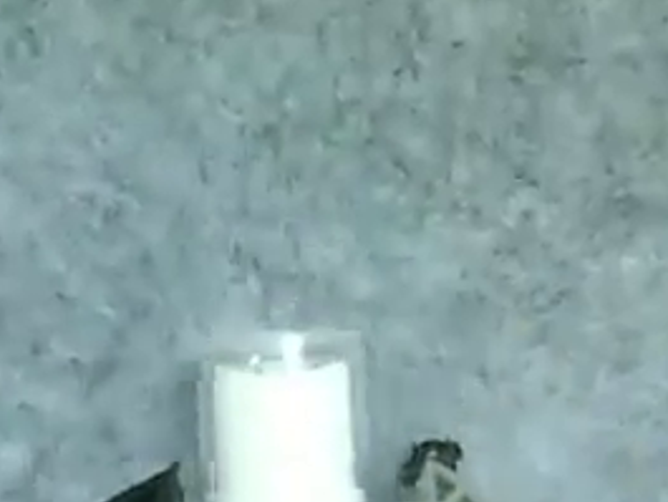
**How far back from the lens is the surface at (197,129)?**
127 millimetres

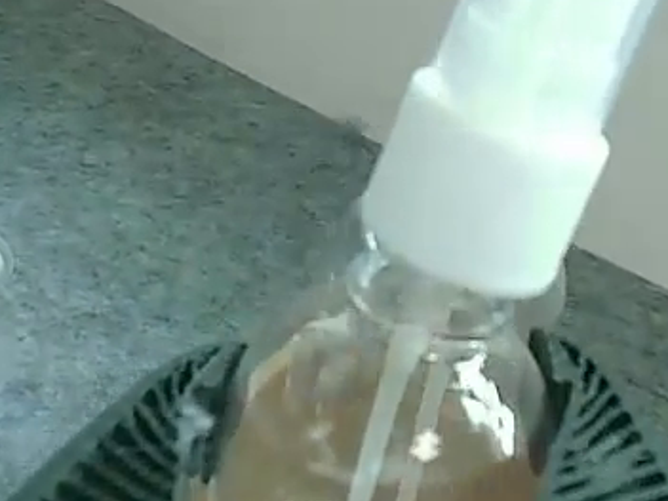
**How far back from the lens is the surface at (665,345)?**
301 millimetres

